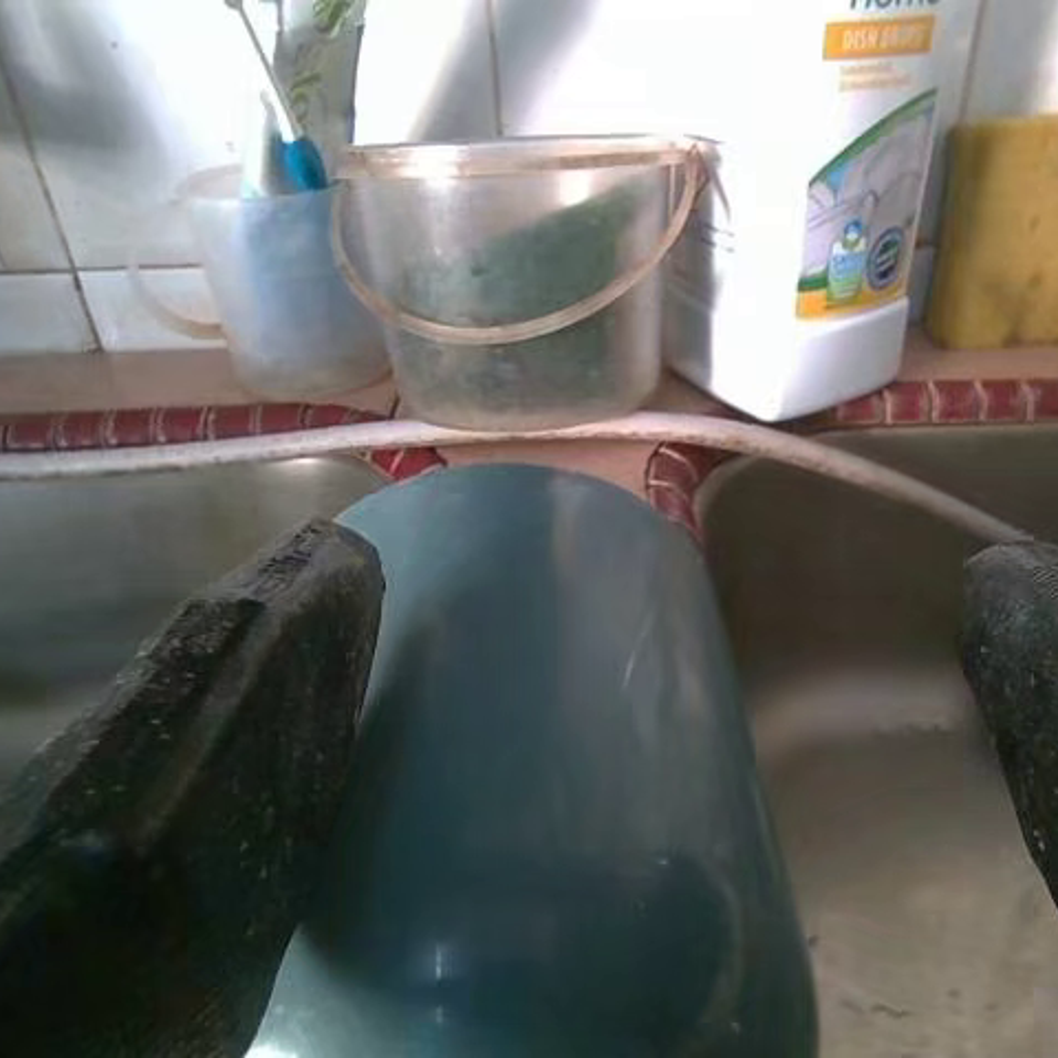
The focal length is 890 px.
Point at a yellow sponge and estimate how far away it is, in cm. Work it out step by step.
Location: (1034, 181)
Endpoints: (1012, 342), (1043, 115)
Apparent span = √((1043 − 1012)² + (342 − 115)²) = 229 px
Real span ≈ 8.9 cm
Depth = focal length × real span ÷ apparent span = 890 × 8.9 ÷ 229 = 34.6 cm
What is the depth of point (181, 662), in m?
0.066
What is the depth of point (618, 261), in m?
0.289
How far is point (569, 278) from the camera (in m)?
0.286
